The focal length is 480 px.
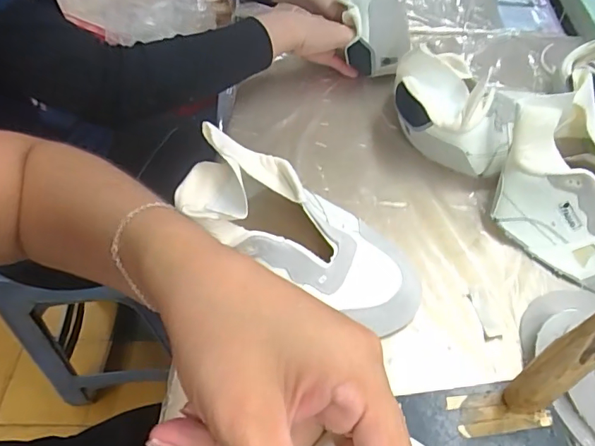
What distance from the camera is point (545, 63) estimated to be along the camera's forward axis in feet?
2.283

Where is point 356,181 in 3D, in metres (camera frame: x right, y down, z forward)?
(0.069, -0.048, 0.549)

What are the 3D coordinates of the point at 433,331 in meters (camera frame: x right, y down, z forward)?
(0.127, 0.101, 0.437)

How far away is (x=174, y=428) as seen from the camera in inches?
6.95

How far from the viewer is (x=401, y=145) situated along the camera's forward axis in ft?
1.922

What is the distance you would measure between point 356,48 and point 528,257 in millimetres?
329

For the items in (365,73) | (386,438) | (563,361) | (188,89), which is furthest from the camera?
(365,73)

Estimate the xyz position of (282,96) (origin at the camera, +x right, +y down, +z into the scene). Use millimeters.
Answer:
(-19, -172, 655)

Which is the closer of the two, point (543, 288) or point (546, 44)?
point (543, 288)

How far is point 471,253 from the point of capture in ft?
1.596

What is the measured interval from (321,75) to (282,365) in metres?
0.572

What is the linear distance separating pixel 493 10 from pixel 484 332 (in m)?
0.547

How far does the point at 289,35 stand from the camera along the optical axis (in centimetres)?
58.2

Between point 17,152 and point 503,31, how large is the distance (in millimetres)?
704

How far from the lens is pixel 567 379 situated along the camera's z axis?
306mm

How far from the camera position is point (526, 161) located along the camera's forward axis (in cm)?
45.7

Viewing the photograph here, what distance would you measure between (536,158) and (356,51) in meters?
0.270

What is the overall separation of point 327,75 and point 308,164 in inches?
6.58

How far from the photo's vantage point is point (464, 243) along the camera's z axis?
49.4 centimetres

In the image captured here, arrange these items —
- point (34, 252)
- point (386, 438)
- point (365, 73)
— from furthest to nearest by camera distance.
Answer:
point (365, 73) → point (34, 252) → point (386, 438)

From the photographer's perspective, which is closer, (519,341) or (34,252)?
(34,252)

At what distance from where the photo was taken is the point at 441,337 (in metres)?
0.433

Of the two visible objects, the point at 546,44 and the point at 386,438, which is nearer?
the point at 386,438
